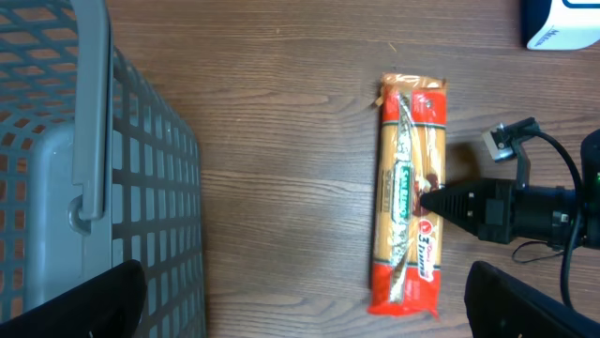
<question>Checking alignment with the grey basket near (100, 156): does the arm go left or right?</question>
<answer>Left</answer>
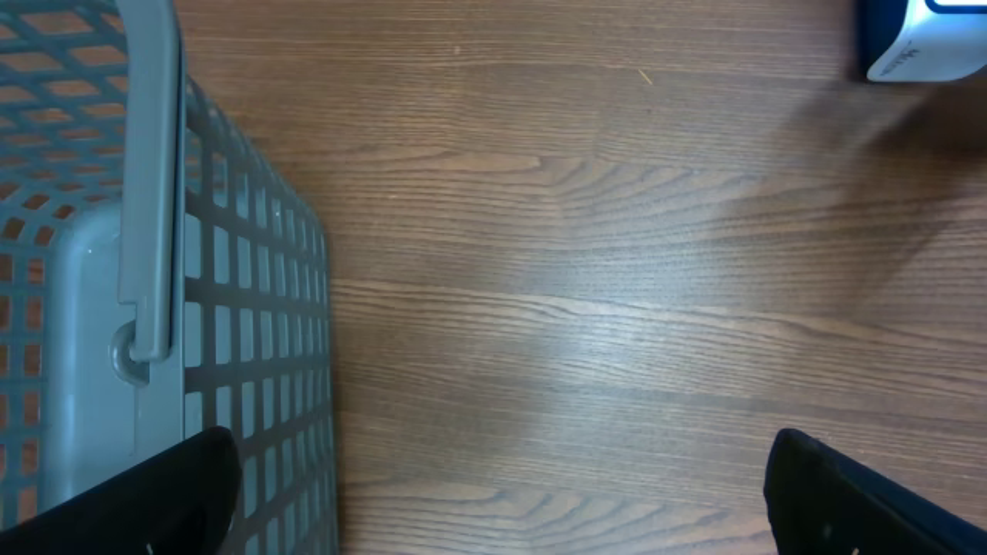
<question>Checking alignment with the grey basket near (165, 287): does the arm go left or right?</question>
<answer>Left</answer>
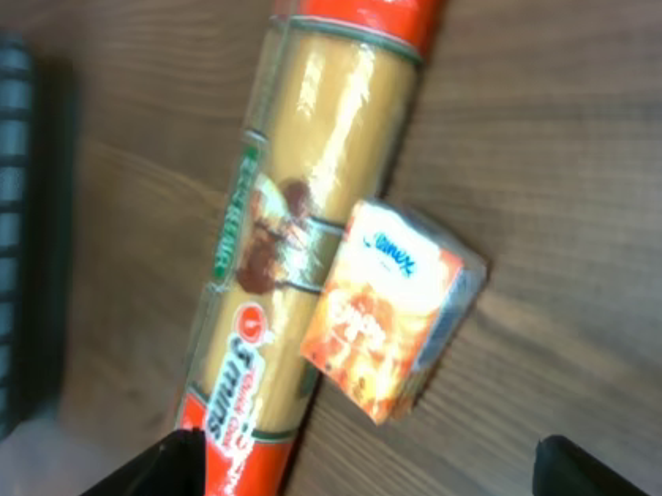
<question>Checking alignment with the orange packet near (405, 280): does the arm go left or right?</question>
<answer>Right</answer>
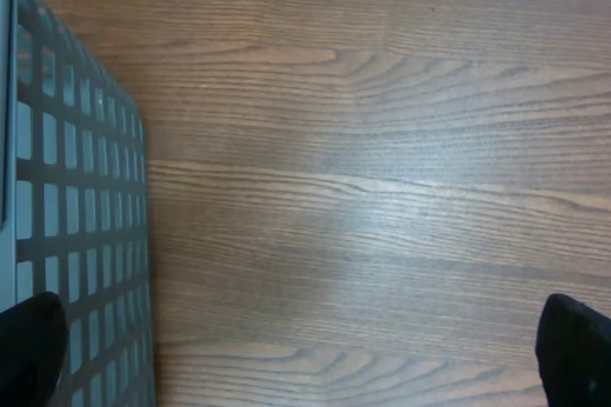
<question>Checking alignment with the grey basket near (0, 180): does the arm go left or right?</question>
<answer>Left</answer>
